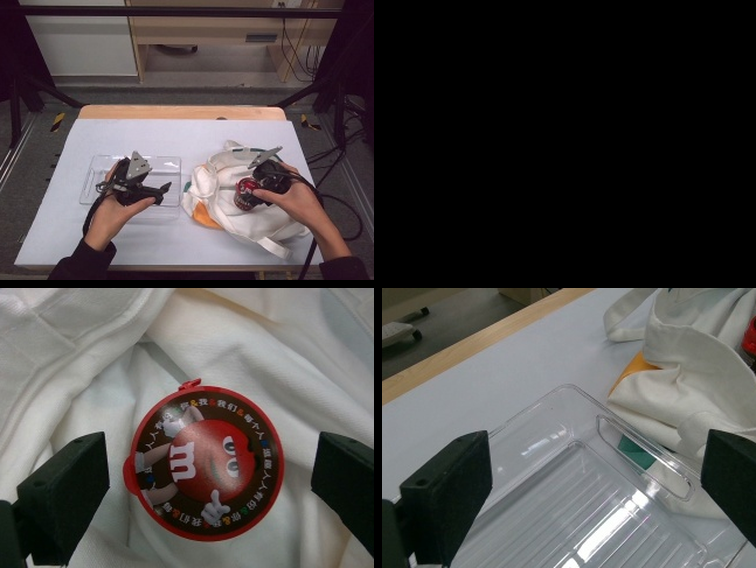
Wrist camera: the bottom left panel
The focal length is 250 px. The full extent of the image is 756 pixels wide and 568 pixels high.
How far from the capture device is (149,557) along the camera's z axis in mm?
157

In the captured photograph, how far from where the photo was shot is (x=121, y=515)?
0.150 metres

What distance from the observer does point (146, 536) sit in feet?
0.509

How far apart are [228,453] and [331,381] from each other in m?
0.083

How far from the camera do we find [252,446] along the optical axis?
0.343ft

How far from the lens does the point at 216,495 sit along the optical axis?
0.325ft

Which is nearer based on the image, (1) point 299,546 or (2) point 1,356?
(2) point 1,356

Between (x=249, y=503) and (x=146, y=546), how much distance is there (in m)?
0.090

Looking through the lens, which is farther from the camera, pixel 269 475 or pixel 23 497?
pixel 269 475

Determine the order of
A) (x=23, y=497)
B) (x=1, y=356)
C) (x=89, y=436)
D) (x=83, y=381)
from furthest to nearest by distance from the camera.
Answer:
(x=83, y=381)
(x=1, y=356)
(x=89, y=436)
(x=23, y=497)

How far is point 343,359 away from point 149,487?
0.132 metres

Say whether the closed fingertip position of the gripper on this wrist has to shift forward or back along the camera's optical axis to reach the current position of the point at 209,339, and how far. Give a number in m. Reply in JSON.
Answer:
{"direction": "forward", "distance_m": 0.039}

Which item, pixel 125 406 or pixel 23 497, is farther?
pixel 125 406

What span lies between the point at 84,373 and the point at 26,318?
4.4cm

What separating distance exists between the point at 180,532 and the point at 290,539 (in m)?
0.105

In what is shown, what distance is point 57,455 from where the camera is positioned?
0.078 metres

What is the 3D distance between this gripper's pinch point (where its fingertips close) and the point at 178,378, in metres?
0.083

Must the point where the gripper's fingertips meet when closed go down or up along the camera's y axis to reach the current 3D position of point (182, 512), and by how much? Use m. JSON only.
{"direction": "down", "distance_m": 0.026}

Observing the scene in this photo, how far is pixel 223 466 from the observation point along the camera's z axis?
0.101 m

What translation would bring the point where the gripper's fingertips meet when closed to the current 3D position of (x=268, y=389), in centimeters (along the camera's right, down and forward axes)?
(3.8, -2.8, 3.5)

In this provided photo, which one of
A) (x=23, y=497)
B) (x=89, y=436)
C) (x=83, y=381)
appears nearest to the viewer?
(x=23, y=497)

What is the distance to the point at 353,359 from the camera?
143 mm

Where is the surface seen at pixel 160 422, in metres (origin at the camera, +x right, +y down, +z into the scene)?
(-0.011, -0.002, 0.106)

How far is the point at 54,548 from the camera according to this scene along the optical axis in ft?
0.214

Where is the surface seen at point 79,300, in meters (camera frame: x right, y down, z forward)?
(-0.047, -0.056, 0.111)

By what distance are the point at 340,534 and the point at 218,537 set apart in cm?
11.0

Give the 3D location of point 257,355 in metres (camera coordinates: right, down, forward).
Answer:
(0.040, -0.041, 0.143)
